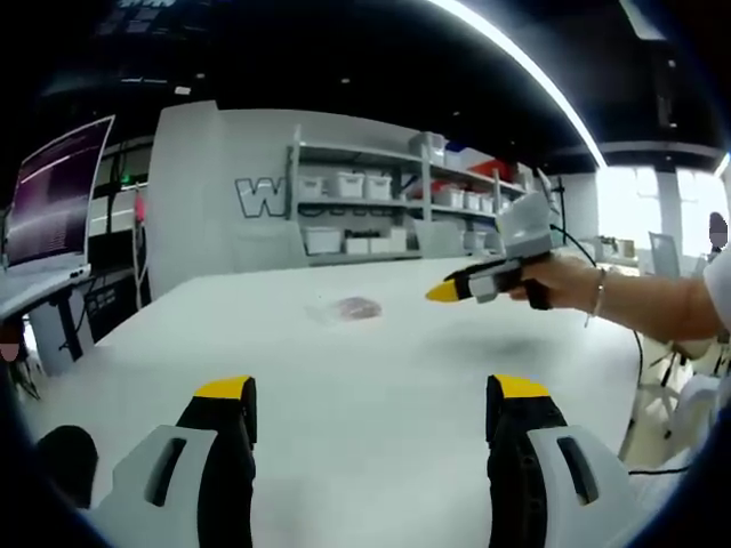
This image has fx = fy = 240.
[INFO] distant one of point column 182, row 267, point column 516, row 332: point column 182, row 267
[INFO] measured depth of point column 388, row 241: 294 cm
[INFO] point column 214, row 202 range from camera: 224 cm
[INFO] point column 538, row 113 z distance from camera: 236 cm
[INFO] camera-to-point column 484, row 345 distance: 30 cm
